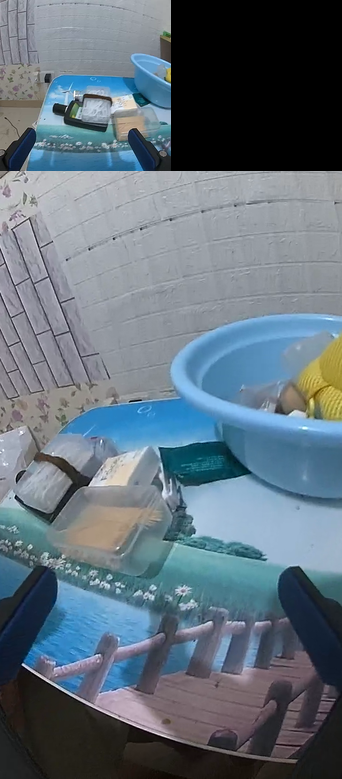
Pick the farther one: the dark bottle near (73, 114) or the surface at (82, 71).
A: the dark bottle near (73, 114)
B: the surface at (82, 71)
B
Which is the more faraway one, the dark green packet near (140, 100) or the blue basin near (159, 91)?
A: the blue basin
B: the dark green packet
B
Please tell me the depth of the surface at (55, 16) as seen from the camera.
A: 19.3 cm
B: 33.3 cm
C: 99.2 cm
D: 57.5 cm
D
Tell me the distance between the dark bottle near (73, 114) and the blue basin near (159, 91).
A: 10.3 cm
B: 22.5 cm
B
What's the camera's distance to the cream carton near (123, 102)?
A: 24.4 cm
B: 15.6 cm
A
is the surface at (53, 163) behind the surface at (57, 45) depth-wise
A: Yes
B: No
B
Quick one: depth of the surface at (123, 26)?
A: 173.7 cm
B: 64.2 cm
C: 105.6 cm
B
